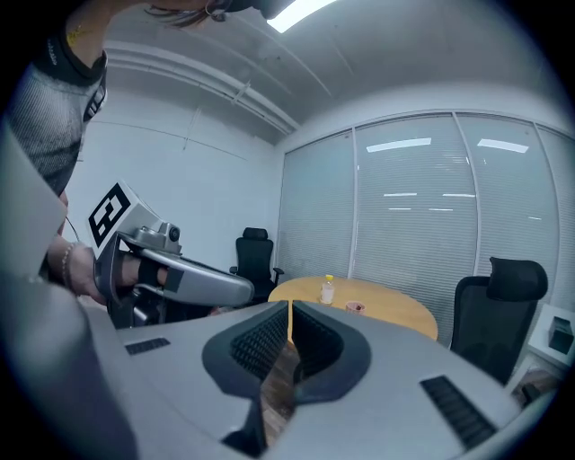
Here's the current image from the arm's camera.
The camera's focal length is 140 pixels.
point (190,150) range from camera (metres):
1.36
range to point (264,282) (metres):
1.79
deeper of point (396,130) and point (340,128):
point (340,128)
point (287,222) depth from viewpoint (metres):
1.93
camera range to point (383,136) (metres):
1.06
lens-to-point (369,163) distance (metres):
1.18
